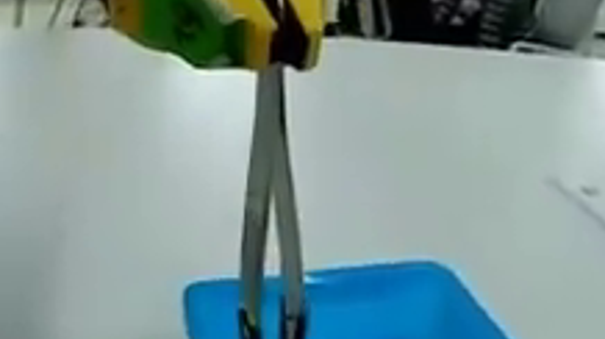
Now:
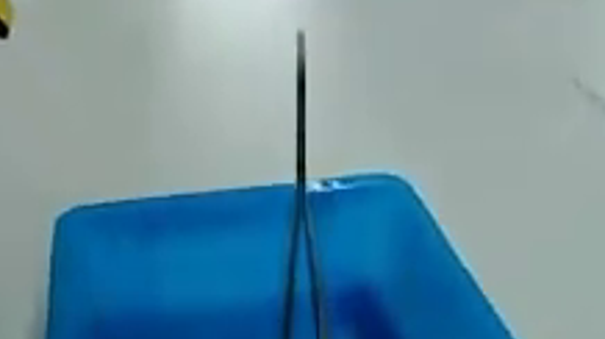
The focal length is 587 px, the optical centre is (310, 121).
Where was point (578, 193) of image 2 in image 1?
[562, 278]
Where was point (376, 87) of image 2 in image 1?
[387, 185]
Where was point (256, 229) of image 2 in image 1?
[332, 304]
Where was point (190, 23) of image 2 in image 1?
[213, 115]
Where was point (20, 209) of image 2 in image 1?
[95, 280]
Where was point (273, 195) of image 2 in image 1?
[348, 278]
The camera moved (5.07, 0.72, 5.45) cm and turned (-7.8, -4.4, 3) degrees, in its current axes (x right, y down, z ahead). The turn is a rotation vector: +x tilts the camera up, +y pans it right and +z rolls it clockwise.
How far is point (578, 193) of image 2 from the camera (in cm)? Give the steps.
In image 1: (562, 278)
Lens distortion: too large to triangulate
Depth by eye ≈ 29.1 cm
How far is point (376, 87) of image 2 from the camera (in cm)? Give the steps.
In image 1: (387, 185)
Lens distortion: small
With the camera's turn undone = (387, 185) rotated by (7.8, 4.4, -3) degrees = (434, 100)
Parallax in x = 434 - 376 = 58 px
Pixels from centre = 434 - 310 = 124 px
Depth = (focal length × move right - pixels from centre × move ahead) / parallax = (587 × 5.07 - 124 × 5.45) / 58 = (2976.09 - 675.8) / 58 = 2300.29 / 58 = 39.7 cm
